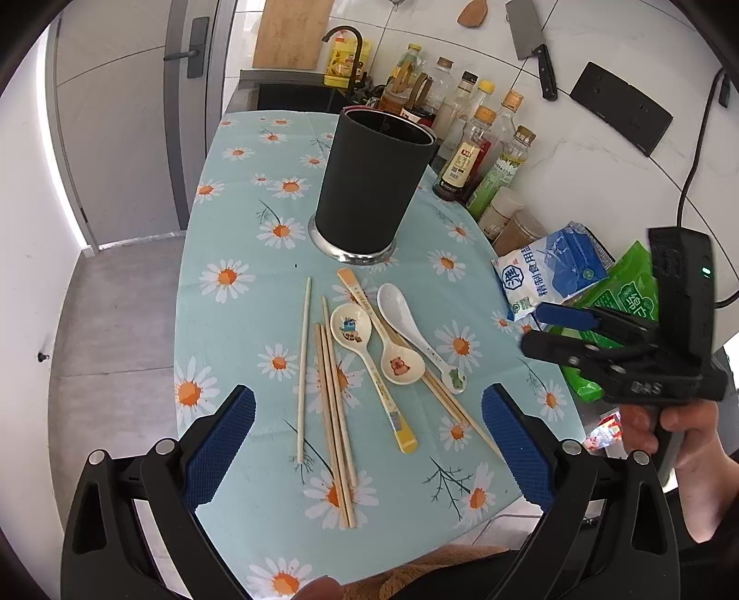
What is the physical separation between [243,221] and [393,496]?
1.165 feet

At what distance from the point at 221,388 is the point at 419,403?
18.5 centimetres

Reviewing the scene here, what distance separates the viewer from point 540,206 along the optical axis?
41.3 cm

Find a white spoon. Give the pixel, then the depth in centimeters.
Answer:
[397,309], 30.8 centimeters

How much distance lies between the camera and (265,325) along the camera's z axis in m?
0.27

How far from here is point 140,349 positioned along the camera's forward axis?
0.95 meters

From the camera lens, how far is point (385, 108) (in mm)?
620

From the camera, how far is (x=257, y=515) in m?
0.17

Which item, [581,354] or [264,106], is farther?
[264,106]

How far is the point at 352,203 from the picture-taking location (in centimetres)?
28.4

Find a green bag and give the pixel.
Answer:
(633, 291)

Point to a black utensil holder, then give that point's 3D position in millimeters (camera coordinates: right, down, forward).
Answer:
(370, 185), at (-1, -122, 263)

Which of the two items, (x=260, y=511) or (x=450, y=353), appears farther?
(x=450, y=353)

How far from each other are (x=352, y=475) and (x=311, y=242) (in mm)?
266

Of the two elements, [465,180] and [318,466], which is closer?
[318,466]

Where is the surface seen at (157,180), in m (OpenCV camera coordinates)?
(-1.028, -0.619, 0.984)

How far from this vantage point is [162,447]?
0.201 feet

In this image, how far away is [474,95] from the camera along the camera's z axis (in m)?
0.43

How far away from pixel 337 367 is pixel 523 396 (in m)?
0.23

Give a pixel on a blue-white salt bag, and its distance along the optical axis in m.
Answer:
(554,273), 0.353 m

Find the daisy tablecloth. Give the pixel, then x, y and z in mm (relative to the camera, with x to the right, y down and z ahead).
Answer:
(231, 323), at (-136, 15, 255)

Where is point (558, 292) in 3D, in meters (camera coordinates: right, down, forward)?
(0.270, -0.023, 0.348)

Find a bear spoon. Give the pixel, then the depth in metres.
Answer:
(402,367), 0.279 metres
